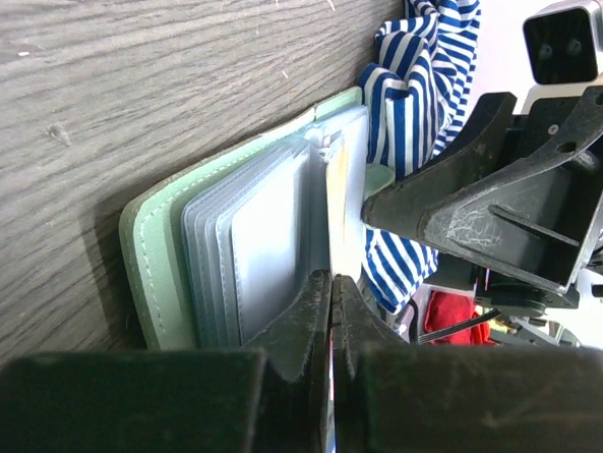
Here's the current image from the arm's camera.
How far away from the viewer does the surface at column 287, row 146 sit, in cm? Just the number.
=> 13.8
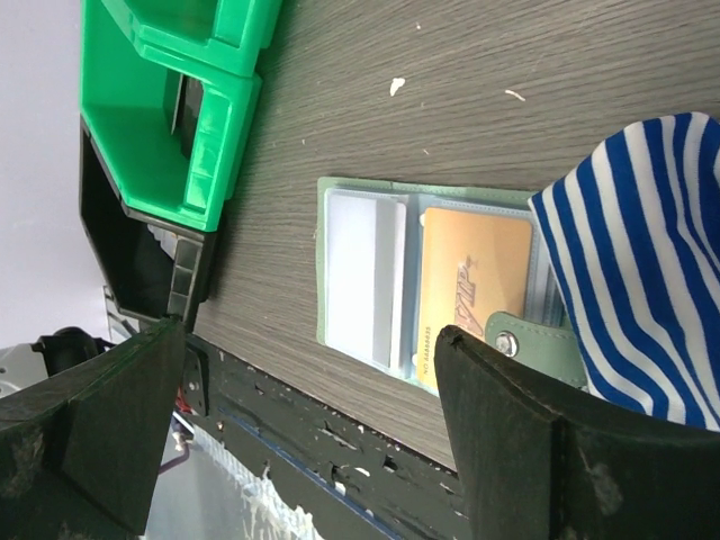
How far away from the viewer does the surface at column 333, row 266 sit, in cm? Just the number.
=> 27.2
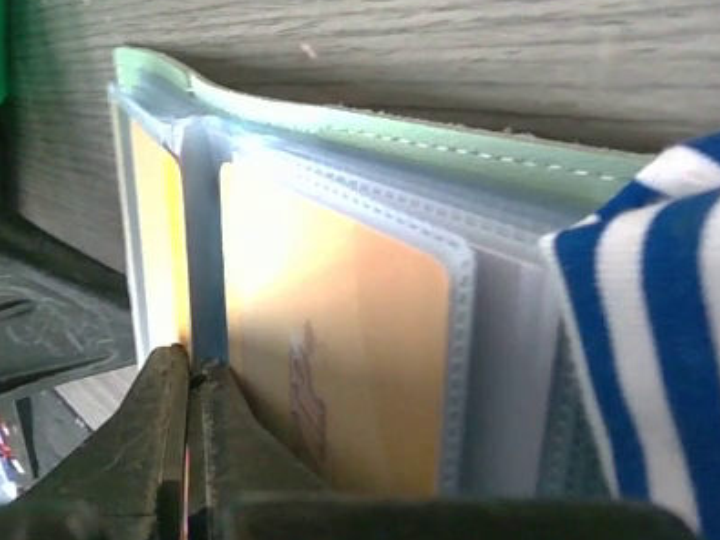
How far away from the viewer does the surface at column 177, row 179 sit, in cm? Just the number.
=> 15.4
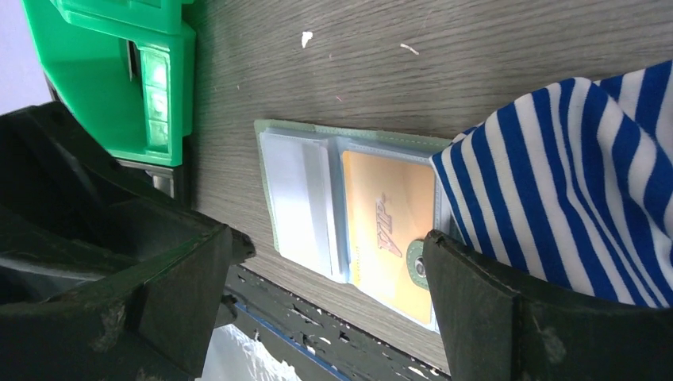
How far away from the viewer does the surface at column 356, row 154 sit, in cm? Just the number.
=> 17.2
